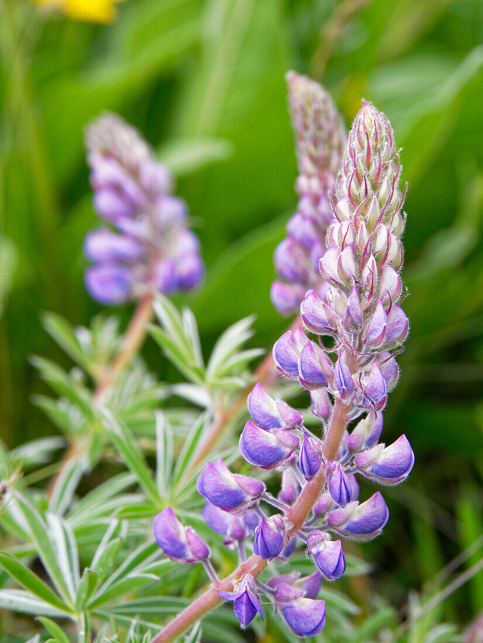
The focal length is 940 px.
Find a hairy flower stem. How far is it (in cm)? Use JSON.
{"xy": [113, 372], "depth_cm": 32.3}
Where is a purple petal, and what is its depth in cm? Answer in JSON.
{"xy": [110, 246], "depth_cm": 33.3}
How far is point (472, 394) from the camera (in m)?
0.44
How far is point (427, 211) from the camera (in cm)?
43.7
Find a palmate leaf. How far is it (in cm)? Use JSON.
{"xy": [44, 546], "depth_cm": 24.0}
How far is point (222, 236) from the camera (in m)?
0.44
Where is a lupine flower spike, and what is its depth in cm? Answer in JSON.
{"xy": [325, 377], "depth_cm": 20.3}
